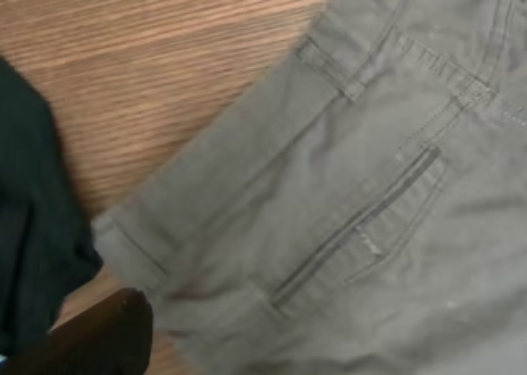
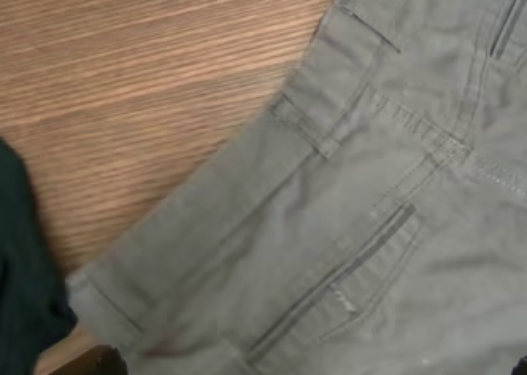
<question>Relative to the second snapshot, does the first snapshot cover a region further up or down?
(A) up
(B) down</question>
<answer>(B)</answer>
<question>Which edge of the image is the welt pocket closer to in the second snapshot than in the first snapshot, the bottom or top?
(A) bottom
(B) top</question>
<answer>(A)</answer>
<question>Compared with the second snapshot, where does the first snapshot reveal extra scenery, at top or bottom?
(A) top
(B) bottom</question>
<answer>(B)</answer>
